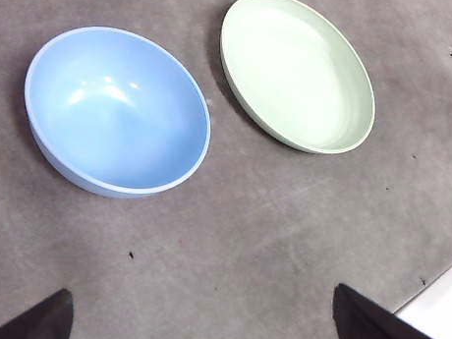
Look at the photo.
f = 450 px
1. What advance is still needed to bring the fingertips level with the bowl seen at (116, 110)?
I'd say 27.0 cm.
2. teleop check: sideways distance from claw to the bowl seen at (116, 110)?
From here, 7.5 cm left.
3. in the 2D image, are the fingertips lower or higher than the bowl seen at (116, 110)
The fingertips are lower in the 2D image.
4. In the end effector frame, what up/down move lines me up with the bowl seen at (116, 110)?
0.4 cm up relative to the gripper axis.
